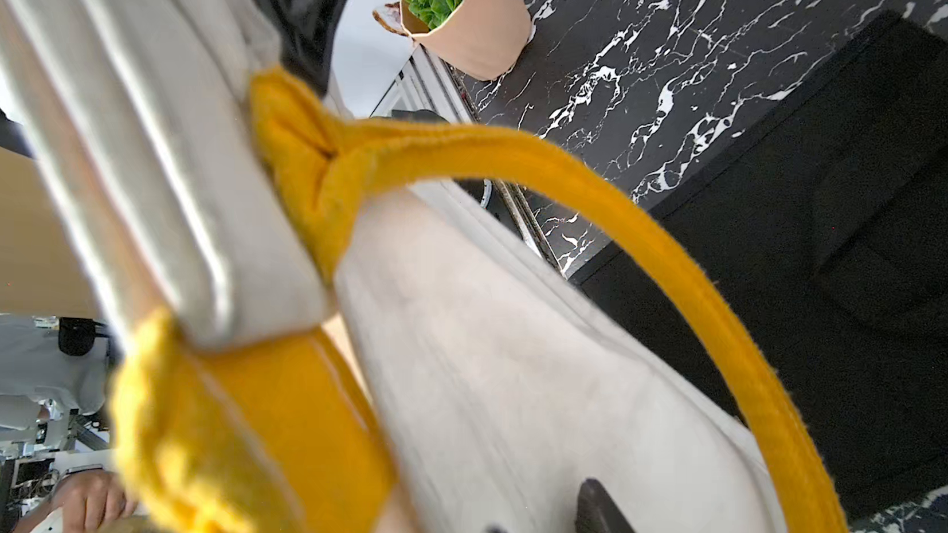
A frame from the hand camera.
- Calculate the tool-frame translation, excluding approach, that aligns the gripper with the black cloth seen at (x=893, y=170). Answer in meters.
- It's 0.279 meters right and 0.033 meters up in the gripper's frame.
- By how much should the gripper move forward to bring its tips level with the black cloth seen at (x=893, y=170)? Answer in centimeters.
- Roughly 21.4 centimeters ahead of the tips.
